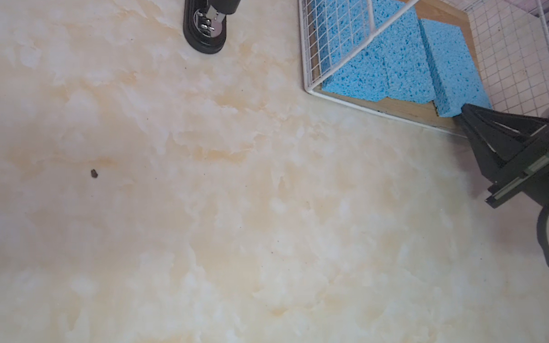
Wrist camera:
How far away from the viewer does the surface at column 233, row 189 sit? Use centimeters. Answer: 26.8cm.
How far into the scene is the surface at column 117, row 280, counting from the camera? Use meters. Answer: 0.194m.
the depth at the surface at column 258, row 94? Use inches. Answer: 12.3in.
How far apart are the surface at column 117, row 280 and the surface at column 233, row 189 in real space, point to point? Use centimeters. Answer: 11.8cm.
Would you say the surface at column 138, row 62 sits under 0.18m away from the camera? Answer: No.
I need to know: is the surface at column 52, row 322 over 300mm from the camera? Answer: No.
